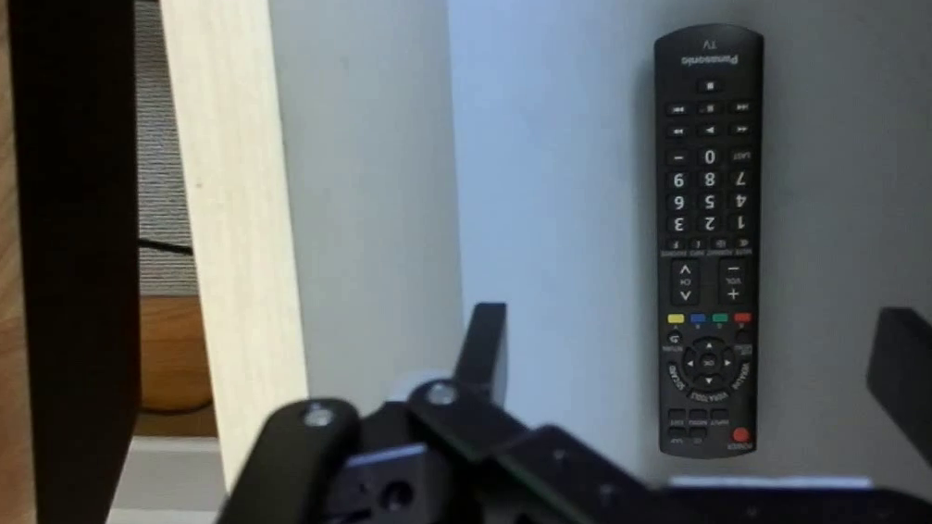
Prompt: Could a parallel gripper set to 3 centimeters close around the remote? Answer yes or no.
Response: No

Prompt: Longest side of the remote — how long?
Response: 21.7 centimeters

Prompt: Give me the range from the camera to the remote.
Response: 31.1 centimeters

